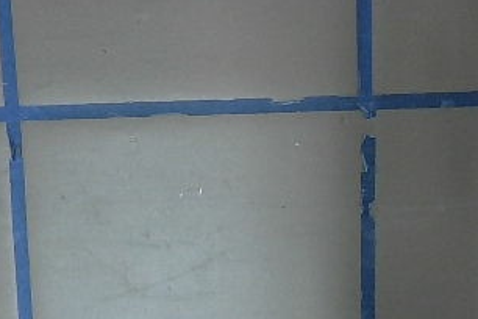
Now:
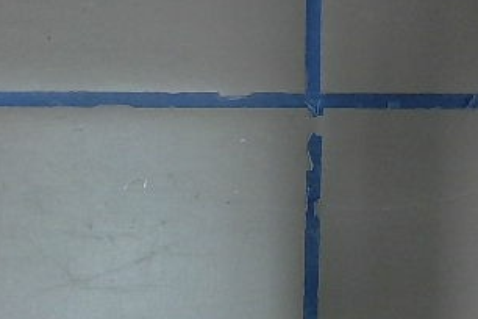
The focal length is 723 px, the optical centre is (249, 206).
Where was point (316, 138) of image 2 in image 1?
[369, 140]
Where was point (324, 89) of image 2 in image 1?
[376, 91]
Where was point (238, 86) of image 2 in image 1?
[290, 92]
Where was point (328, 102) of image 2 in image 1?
[381, 103]
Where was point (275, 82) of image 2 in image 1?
[327, 86]
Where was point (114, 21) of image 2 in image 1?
[167, 31]
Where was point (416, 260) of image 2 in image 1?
[474, 260]
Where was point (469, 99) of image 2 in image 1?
out of view
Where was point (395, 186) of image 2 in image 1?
[451, 186]
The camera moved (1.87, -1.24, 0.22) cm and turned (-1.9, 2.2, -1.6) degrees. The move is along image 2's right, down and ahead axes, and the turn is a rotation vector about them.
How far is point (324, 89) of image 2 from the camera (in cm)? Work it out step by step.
Same point in image 1: (376, 91)
Lens distortion: small
Corrected for the turn = (376, 91) rotated by (1.9, -2.2, 1.6) degrees = (352, 70)
Shift in x = 352 - 324 = 28 px
Pixels from centre = 352 - 249 = 103 px
Depth = (focal length · move right - pixels from centre · move ahead) / shift = (723 · 1.87 - 103 · 0.22) / 28 = (1352.01 - 22.66) / 28 = 1329.35 / 28 = 47.5 cm
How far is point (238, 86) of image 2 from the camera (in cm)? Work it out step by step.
Same point in image 1: (290, 92)
Lens distortion: small
Corrected for the turn = (290, 92) rotated by (1.9, -2.2, 1.6) degrees = (266, 68)
Shift in x = 266 - 238 = 28 px
Pixels from centre = 266 - 249 = 17 px
Depth = (focal length · move right - pixels from centre · move ahead) / shift = (723 · 1.87 - 17 · 0.22) / 28 = (1352.01 - 3.74) / 28 = 1348.27 / 28 = 48.2 cm
